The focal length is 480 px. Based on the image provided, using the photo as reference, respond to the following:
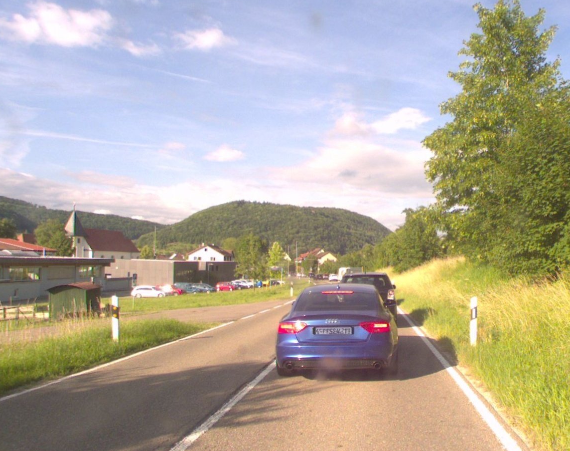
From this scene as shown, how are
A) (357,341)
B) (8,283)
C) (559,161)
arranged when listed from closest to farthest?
(357,341) → (559,161) → (8,283)

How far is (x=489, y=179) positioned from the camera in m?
19.1

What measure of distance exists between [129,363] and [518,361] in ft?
21.1

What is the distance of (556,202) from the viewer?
50.8 feet

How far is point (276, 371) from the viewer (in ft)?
24.7

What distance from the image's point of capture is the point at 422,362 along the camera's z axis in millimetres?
7834

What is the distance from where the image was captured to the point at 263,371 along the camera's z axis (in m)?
7.61

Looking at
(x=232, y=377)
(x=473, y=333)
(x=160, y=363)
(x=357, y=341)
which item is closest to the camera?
(x=357, y=341)

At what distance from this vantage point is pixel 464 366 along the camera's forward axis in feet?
24.2

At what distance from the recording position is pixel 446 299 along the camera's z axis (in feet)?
66.4

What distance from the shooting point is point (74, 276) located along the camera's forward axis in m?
71.9

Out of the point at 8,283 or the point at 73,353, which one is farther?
the point at 8,283

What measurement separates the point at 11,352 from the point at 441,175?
19785 mm

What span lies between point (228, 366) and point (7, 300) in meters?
57.9

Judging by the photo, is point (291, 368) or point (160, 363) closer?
point (291, 368)

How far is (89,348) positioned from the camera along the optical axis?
31.4 feet

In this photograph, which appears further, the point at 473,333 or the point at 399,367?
the point at 473,333

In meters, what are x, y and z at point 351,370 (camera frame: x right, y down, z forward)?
(0.96, 2.01, 6.58)

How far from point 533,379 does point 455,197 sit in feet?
71.4

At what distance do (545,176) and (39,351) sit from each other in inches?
588

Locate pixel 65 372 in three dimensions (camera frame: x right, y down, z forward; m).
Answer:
(-3.35, 2.31, 8.17)

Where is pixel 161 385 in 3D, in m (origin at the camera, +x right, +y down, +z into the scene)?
(-1.64, 2.21, 6.96)

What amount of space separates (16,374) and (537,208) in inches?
636
